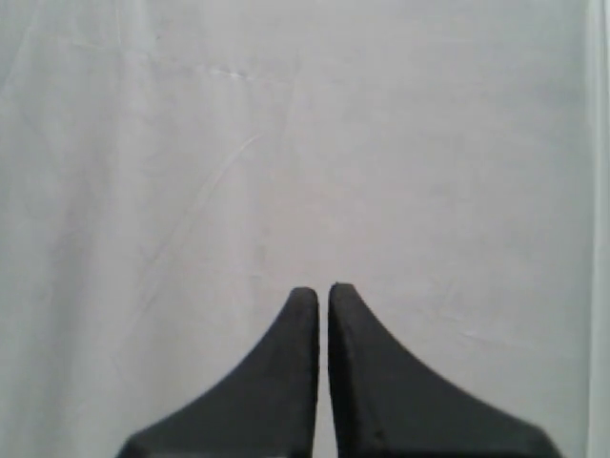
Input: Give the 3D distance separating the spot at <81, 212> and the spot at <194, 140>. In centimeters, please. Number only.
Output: 23.3
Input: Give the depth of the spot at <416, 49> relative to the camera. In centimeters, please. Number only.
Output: 85.6
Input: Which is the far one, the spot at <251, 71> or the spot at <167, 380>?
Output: spot at <251, 71>
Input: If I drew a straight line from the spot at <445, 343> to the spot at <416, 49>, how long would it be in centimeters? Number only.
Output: 51.4
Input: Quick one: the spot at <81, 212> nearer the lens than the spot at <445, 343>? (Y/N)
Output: N.
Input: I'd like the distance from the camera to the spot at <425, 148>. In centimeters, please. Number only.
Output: 80.8
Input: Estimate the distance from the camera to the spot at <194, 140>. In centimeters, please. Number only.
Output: 85.1
